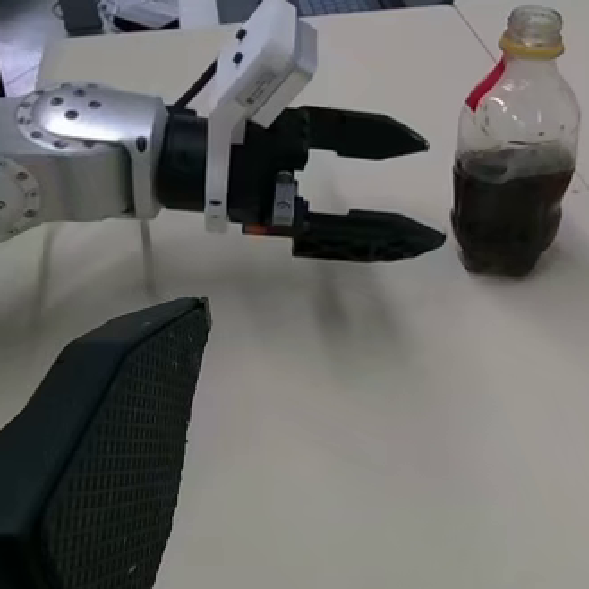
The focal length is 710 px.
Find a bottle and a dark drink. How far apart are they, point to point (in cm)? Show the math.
Bottle: at (518, 133), depth ≈ 36.4 cm
Dark drink: at (505, 188), depth ≈ 38.2 cm
Difference across the image ≈ 2.7 cm
Depth difference = 38.2 - 36.4 = 1.8 cm
Distance = sqrt(difference across the image^2 + depth difference^2) = sqrt(2.7^2 + 1.8^2) = 3.2 cm
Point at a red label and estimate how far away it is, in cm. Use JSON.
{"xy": [495, 76], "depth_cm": 36.7}
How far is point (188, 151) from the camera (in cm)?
34.0
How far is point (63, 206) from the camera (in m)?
0.338
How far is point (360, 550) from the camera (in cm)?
31.0
